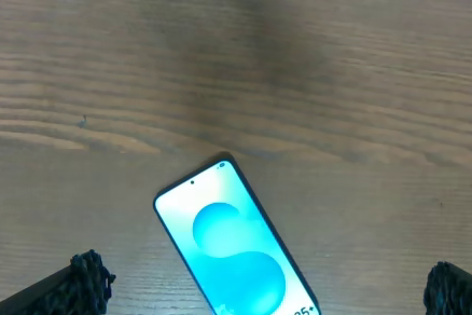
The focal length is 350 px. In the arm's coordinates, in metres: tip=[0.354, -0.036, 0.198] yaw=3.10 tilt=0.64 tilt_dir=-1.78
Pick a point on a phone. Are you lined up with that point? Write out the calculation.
Phone: at (248, 277)
Going straight down, the gripper lands at: (235, 241)
Offset right in the image: about 0.011 m
Offset up in the image: about -0.029 m
Image right, in the arm's axes = (cos(yaw), sin(yaw)) = (cos(3.10), sin(3.10)) = (-0.999, 0.042)
Image up, in the arm's axes = (-sin(yaw), cos(yaw)) = (-0.042, -0.999)
Move = offset right * image right + offset up * image up = 0.011 * (-0.999, 0.042) + (-0.029) * (-0.042, -0.999) = (-0.010, 0.029) m
Target = tip + move = (0.354, -0.036) + (-0.010, 0.029) = (0.344, -0.007) m
Length of the move = sqrt((-0.010)^2 + 0.029^2) = 0.031 m
Lined up (within 0.02 m)? 0.031 >= 0.02, so no
